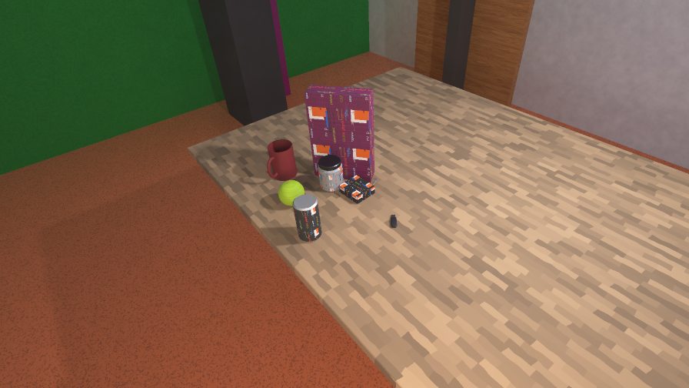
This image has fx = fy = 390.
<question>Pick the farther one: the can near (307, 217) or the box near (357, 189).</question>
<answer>the box</answer>
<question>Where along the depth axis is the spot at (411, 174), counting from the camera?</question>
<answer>1.3m</answer>
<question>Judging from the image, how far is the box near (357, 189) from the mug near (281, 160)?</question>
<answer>0.3m</answer>
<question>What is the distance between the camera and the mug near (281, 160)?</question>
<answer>1.2m</answer>
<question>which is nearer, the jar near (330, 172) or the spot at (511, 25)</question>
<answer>the jar near (330, 172)</answer>
